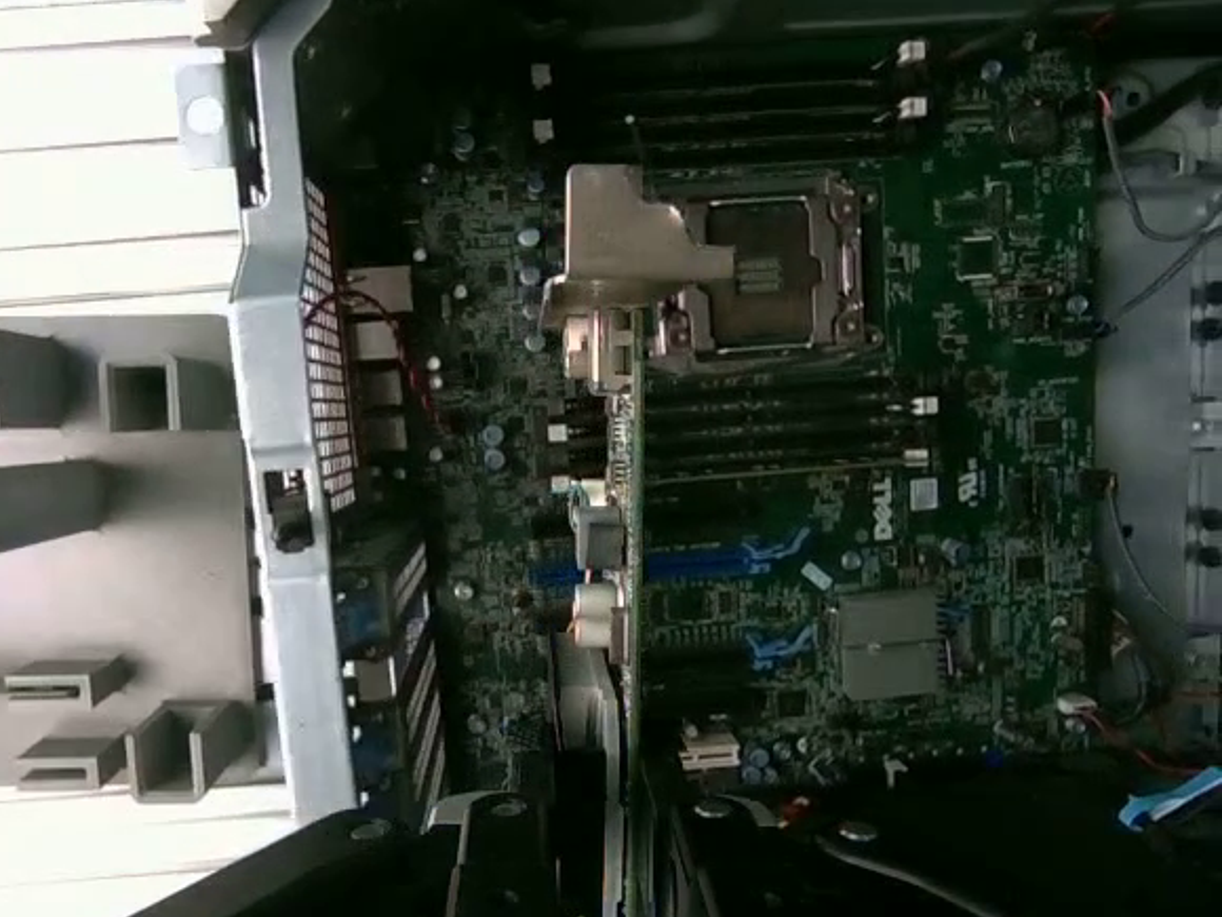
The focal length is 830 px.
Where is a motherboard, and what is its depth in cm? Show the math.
Location: (858, 433)
Edge pixels: (742, 70), (763, 782)
Size in pixels = √((763 − 742)² + (782 − 70)²) = 712 px
Physical size ≈ 29.4 cm
Distance = focal length × physical size ÷ size in pixels = 830 × 29.4 ÷ 712 = 34.3 cm
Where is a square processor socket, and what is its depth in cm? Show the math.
Location: (793, 296)
Edge pixels: (768, 190), (779, 348)
Size in pixels = √((779 − 768)² + (348 − 190)²) = 158 px
Physical size ≈ 6.3 cm
Distance = focal length × physical size ÷ size in pixels = 830 × 6.3 ÷ 158 = 33.1 cm
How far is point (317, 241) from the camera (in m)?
0.280
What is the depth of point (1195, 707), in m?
0.366
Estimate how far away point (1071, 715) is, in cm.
36.3
